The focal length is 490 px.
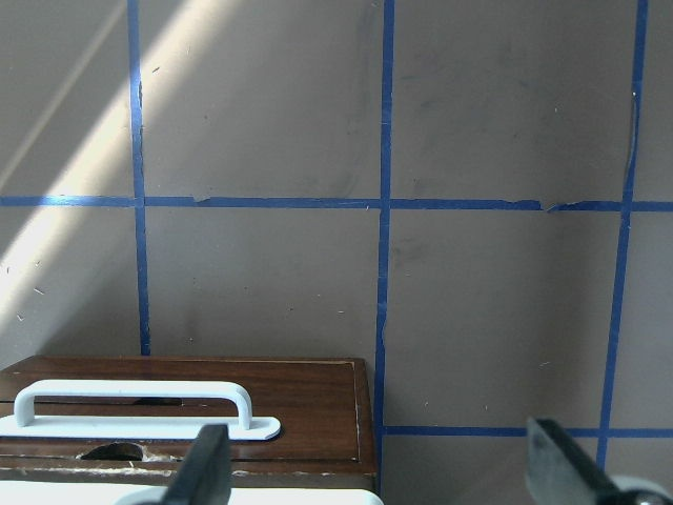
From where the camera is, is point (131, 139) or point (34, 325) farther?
point (34, 325)

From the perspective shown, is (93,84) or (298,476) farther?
(93,84)

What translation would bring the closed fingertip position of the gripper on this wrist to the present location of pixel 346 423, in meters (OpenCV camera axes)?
(-0.006, 0.067, 0.201)

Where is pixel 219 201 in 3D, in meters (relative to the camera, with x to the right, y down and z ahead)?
(-0.117, -0.053, 0.483)

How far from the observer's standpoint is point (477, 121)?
1.534 feet

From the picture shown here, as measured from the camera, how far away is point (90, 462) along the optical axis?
30.7cm

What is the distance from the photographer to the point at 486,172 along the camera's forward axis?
0.474m

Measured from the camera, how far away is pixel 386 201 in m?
0.480

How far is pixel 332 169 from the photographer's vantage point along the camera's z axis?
477 millimetres

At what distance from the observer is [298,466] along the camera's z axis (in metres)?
0.305

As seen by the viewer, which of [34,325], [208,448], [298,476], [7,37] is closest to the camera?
[208,448]

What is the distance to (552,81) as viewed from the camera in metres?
0.461

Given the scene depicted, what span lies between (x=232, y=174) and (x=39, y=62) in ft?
0.696

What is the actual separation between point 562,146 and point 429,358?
24.5cm

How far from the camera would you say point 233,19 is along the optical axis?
458 millimetres

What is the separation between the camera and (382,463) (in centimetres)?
52.0

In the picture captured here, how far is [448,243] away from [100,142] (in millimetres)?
356

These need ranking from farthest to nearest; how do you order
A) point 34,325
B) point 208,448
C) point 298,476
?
point 34,325 > point 298,476 > point 208,448

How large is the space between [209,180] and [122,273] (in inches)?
5.17

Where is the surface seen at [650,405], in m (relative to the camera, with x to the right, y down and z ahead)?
(0.325, 0.157, 0.506)

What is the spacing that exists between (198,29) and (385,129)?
0.656 ft

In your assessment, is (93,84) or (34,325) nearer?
(93,84)

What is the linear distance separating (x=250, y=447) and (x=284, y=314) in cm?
18.4

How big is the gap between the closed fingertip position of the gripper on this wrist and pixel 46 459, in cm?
25.9

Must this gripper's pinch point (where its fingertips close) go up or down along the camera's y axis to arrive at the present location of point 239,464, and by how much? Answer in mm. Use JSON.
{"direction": "down", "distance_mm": 74}

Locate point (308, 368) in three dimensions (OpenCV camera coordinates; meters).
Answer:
(-0.028, 0.110, 0.471)

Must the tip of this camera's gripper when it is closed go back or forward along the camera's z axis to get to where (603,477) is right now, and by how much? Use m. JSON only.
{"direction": "back", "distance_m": 0.049}
